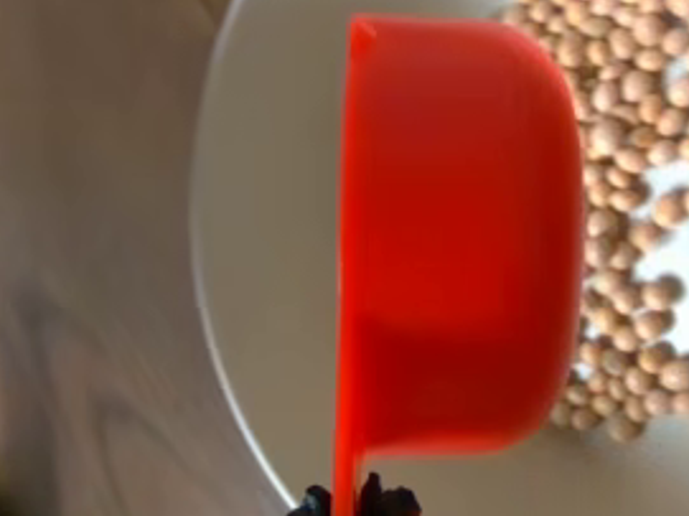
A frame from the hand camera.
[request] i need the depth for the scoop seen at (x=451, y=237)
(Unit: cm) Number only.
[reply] 9.3
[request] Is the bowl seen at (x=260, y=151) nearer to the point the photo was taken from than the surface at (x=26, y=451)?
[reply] yes
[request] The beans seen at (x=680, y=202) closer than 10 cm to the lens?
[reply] no
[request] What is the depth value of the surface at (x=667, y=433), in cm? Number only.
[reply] 19.6
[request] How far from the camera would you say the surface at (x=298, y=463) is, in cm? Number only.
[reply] 20.3
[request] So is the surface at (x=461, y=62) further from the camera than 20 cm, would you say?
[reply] no
